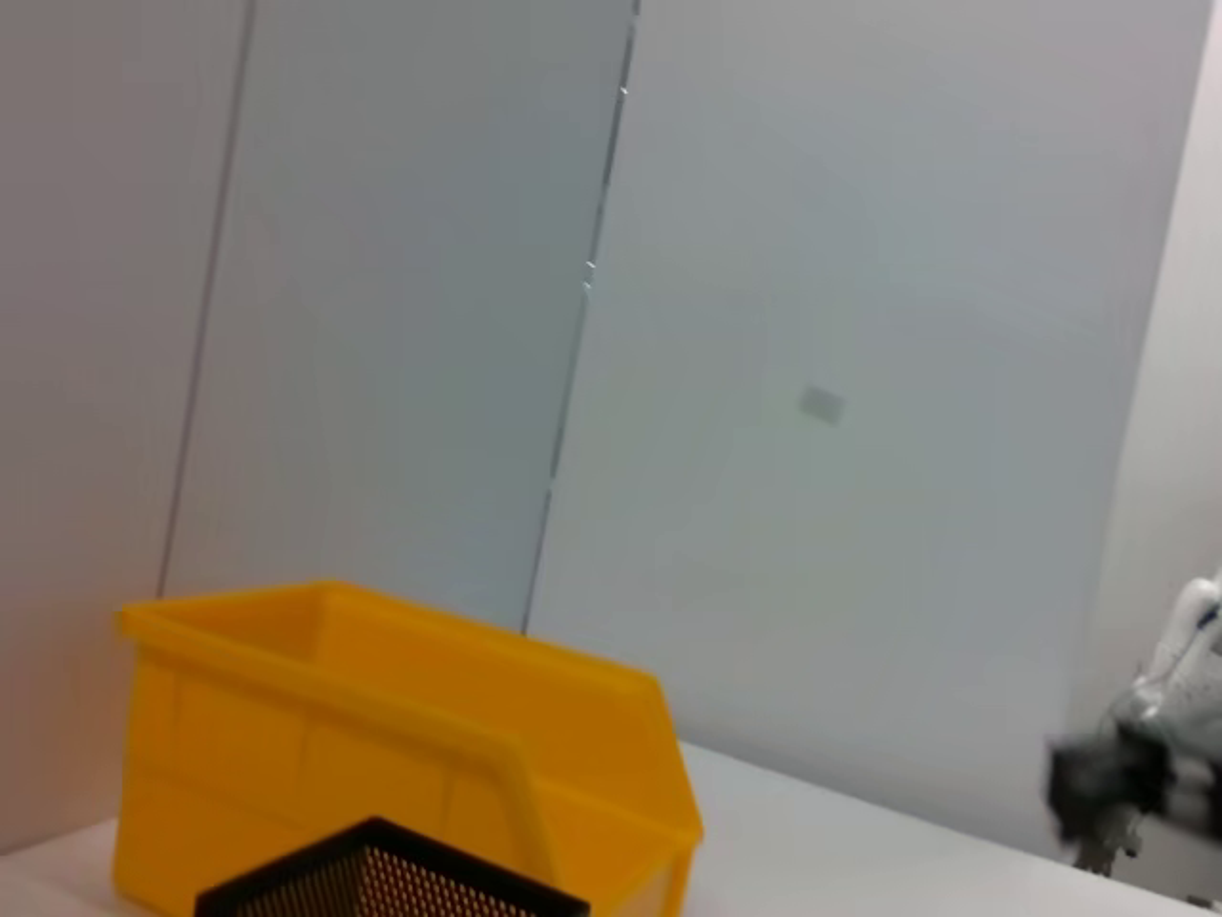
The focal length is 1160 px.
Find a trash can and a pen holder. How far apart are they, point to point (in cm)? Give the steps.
Trash can: pixel (365, 755), depth ≈ 42.4 cm
Pen holder: pixel (382, 881), depth ≈ 33.2 cm
Difference across the image ≈ 2.7 cm
Depth difference = 42.4 - 33.2 = 9.2 cm
Total distance = √(difference across the image² + depth difference²) = √(2.7² + 9.2²) = 9.6 cm
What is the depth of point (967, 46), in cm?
80.9
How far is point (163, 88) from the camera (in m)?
0.496
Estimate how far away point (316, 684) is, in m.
0.429
